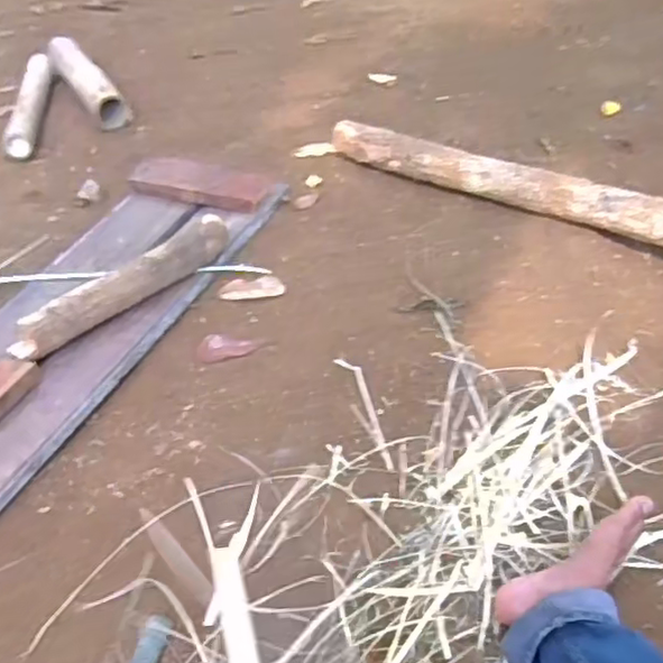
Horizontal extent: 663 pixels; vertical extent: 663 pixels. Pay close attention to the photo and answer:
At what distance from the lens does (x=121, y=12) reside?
8.507 feet

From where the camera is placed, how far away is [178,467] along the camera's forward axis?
1.07 metres

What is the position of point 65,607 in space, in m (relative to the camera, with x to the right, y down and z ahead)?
(-0.346, 0.359, 0.871)

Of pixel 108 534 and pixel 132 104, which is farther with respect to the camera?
pixel 132 104

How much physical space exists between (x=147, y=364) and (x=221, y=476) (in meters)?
0.30

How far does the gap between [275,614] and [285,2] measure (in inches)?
90.17

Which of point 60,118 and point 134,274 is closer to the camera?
point 134,274

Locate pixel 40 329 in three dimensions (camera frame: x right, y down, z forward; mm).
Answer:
(-491, 4, 1219)

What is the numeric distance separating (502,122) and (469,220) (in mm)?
432

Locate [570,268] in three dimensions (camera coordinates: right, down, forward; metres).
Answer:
(0.453, -0.109, 1.388)

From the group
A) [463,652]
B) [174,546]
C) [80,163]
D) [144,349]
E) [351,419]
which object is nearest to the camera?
[463,652]

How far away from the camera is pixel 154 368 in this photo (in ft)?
4.09

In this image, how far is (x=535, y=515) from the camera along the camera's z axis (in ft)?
3.09

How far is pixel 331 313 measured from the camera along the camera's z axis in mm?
1359

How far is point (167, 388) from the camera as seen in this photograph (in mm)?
1207

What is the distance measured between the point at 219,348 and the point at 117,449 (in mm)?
272

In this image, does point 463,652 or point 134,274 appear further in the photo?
point 134,274

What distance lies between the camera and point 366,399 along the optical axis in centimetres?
115.3

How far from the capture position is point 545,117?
1.94m

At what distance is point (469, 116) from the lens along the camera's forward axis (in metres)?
1.95

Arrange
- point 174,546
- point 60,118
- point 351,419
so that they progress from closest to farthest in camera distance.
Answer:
point 174,546, point 351,419, point 60,118

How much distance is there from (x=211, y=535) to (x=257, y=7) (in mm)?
2145

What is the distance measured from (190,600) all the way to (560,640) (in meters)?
0.45
